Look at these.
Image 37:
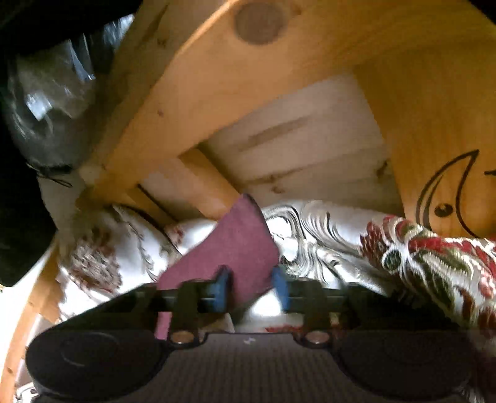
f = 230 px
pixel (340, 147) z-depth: 120 millimeters
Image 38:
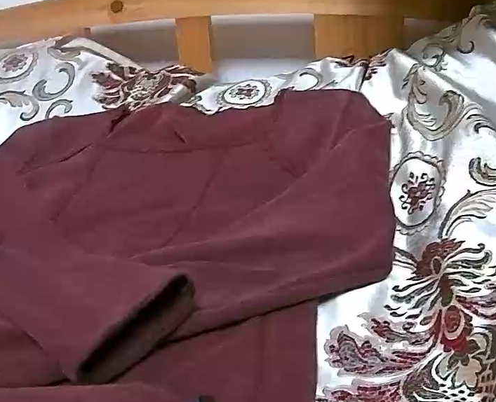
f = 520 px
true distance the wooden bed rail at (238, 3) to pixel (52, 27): 295 millimeters
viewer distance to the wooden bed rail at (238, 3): 686 millimeters
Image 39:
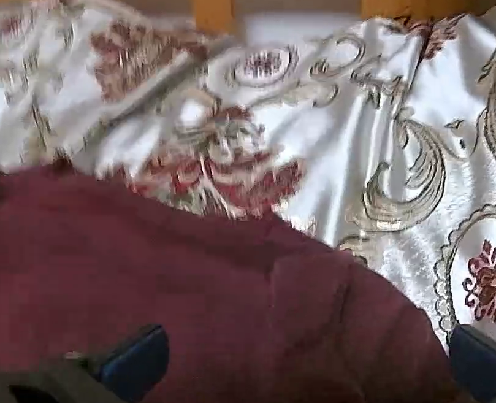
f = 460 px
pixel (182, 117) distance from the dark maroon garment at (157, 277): 162 millimeters
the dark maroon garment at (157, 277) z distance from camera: 252 millimeters
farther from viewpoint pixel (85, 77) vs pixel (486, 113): pixel (85, 77)
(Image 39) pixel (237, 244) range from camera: 253 millimeters
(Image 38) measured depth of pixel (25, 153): 541 millimeters
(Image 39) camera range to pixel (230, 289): 231 millimeters
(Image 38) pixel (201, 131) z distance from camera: 523 millimeters
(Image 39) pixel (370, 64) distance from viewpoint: 348 millimeters
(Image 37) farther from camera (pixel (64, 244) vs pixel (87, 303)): pixel (64, 244)
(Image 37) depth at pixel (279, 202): 174 millimeters
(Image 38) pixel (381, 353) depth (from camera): 278 millimeters
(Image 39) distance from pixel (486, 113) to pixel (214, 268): 196 millimeters
